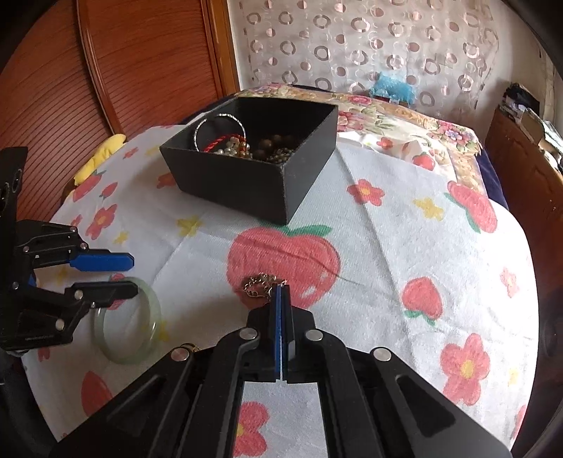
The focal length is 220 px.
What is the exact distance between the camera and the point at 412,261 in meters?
0.139

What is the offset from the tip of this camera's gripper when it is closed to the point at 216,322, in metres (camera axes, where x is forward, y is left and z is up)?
(-0.003, 0.042, -0.018)

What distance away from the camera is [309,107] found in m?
0.194

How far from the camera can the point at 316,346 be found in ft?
0.243

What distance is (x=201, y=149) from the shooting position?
204 millimetres

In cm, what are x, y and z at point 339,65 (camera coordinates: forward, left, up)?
(137.1, -50.4, 147.1)

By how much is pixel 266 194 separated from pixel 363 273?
0.085m

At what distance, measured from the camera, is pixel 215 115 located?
205 mm

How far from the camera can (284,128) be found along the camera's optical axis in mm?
222

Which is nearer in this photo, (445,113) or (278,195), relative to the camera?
(278,195)

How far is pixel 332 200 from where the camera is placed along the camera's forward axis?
18.1cm

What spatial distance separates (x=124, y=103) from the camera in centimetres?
58.6

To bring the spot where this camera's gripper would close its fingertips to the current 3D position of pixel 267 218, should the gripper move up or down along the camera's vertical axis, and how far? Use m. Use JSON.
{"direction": "up", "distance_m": 0.051}

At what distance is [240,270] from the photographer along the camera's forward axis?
148mm

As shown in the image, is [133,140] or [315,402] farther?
[133,140]

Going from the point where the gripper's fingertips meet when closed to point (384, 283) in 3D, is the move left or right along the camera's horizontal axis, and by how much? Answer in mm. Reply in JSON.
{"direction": "right", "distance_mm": 69}

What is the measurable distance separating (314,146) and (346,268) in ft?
0.314

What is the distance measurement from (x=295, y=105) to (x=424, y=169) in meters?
0.164

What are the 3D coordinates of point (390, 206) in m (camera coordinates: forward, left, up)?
(0.172, -0.097, 0.027)

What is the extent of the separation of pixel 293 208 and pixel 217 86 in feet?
4.249

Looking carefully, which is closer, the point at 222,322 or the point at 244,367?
the point at 244,367

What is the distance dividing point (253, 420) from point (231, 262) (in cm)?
10.7

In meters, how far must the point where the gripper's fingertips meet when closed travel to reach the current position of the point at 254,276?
0.026

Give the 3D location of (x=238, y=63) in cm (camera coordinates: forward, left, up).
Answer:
(165.8, 43.4, 177.6)

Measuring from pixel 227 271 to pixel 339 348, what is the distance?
9.9cm

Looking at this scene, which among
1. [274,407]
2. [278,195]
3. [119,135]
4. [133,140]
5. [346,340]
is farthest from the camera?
[119,135]

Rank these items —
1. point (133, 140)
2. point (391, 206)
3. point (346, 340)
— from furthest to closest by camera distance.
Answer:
point (133, 140) > point (391, 206) > point (346, 340)
